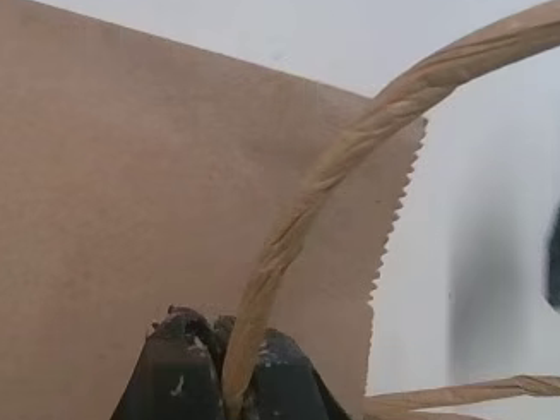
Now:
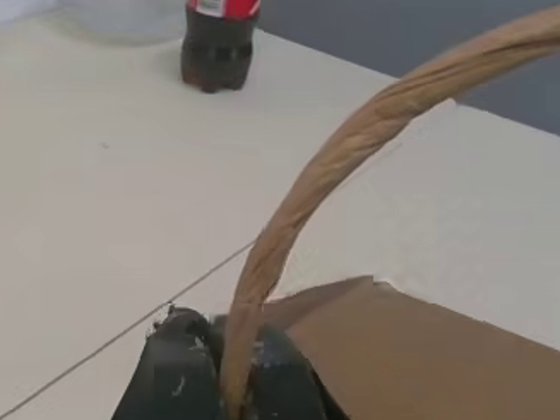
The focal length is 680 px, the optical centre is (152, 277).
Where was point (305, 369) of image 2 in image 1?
on the gripper
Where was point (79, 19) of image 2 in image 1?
out of view
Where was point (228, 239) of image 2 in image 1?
out of view
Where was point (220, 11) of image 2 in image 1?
out of view
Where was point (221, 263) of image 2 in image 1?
out of view
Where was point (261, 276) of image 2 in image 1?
moved
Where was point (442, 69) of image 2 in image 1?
on the gripper
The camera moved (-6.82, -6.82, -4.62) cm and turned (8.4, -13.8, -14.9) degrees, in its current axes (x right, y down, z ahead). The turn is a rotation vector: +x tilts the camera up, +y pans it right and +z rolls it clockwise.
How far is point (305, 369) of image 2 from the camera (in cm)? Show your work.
Same point in image 1: it moves with the camera, so can't triangulate
Estimated depth ≈ 7.3 cm
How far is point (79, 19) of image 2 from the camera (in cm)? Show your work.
Same point in image 1: out of view, so can't triangulate
Estimated depth ≈ 64.3 cm
